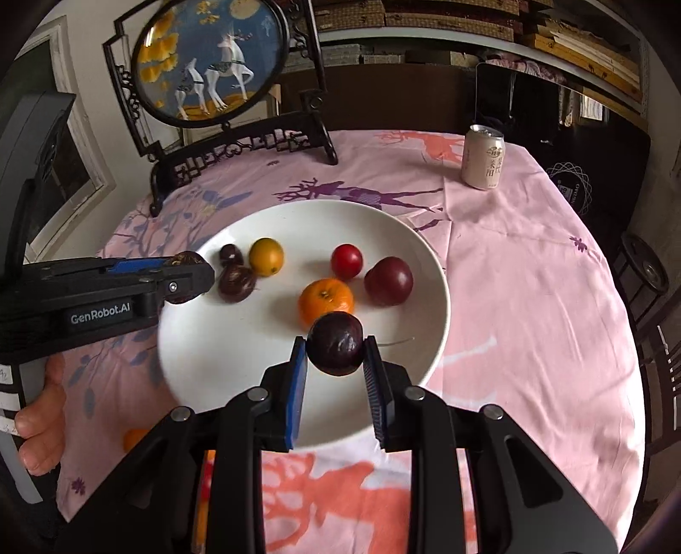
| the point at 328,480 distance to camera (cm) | 14.1 |
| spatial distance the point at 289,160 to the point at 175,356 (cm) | 40.6 |
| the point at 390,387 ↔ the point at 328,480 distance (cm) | 12.1 |
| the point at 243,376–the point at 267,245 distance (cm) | 12.2 |
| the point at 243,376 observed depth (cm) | 19.4 |
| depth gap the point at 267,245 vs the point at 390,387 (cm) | 16.3 |
